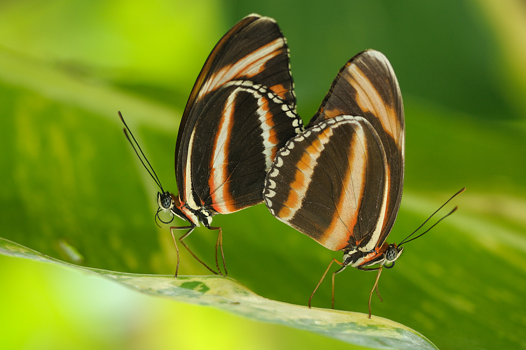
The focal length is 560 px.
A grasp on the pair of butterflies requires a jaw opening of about 4.1 centimeters.
